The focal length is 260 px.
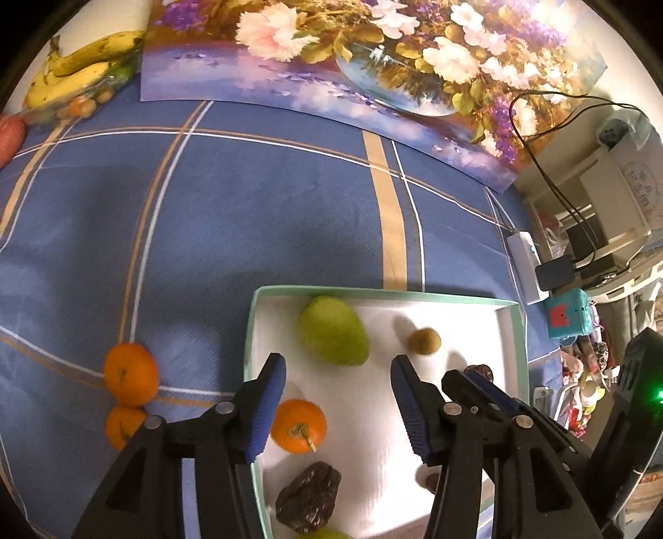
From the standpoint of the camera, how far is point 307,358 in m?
0.17

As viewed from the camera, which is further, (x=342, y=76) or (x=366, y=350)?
(x=342, y=76)

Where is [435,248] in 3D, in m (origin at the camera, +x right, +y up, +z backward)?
(0.104, 0.045, -0.248)

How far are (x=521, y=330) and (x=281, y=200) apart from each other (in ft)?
0.97

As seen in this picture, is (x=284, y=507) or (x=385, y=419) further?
(x=385, y=419)

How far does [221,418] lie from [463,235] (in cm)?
30.7

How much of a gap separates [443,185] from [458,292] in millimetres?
155

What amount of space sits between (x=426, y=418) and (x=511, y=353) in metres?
0.26

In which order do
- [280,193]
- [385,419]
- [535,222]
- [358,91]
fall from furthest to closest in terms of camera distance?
[535,222] → [358,91] → [280,193] → [385,419]

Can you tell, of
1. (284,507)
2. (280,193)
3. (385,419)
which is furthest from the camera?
(280,193)

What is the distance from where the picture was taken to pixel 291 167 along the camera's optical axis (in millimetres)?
212

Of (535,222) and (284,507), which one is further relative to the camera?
(535,222)

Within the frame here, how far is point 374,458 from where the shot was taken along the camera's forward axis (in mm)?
166

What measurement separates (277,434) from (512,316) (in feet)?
0.93

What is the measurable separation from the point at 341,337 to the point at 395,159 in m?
0.24

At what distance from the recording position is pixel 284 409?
13.6 centimetres

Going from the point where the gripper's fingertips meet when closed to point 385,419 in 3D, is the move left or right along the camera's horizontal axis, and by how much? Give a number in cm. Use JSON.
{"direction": "right", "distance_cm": 4.0}

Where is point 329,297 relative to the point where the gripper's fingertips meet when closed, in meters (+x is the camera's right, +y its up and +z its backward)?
(-0.003, 0.031, -0.035)

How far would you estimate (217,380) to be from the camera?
0.15 meters

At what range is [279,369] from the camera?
0.352 feet

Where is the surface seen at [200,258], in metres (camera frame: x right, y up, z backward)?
(-0.095, 0.023, -0.161)

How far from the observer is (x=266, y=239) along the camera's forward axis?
18.3 centimetres

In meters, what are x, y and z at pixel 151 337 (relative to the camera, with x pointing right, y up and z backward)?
(-0.123, -0.031, -0.135)

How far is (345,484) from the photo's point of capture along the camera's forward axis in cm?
15.2

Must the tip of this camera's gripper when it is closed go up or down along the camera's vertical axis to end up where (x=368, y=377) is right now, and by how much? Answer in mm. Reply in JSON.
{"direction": "down", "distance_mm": 31}

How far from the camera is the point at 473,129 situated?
26.7 cm

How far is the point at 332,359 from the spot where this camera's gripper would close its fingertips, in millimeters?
25
